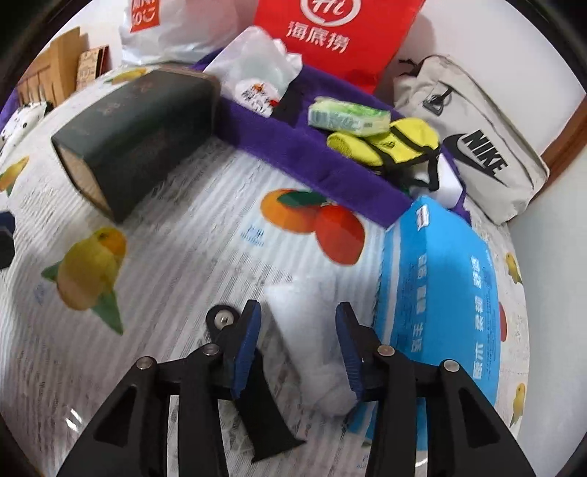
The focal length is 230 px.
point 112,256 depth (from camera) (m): 0.109
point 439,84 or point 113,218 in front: point 113,218
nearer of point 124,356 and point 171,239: point 124,356
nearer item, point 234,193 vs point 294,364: point 294,364
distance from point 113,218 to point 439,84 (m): 0.439
